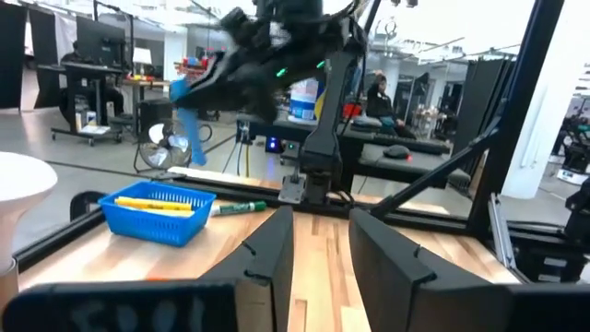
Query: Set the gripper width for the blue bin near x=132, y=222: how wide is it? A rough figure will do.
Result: Side to side, the width of the blue bin near x=132, y=222 is about 165 mm.
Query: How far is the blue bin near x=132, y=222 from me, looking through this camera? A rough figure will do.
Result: The range from the camera to the blue bin near x=132, y=222 is 459 mm.
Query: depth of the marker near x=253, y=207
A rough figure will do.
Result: The distance between the lens and the marker near x=253, y=207 is 621 mm.
